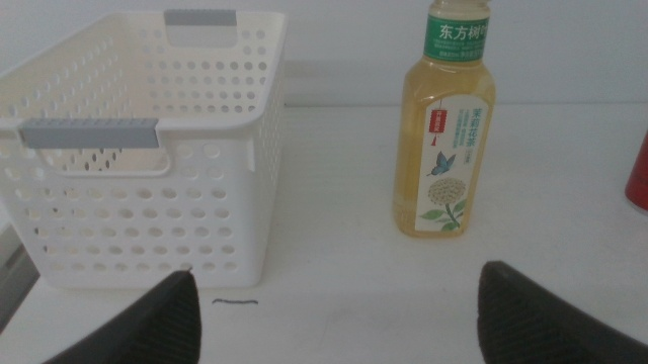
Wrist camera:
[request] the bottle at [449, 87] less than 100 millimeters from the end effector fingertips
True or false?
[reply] false
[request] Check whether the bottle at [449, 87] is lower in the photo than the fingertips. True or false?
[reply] false
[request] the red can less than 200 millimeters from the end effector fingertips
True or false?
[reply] false
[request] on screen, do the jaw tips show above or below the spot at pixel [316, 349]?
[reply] above
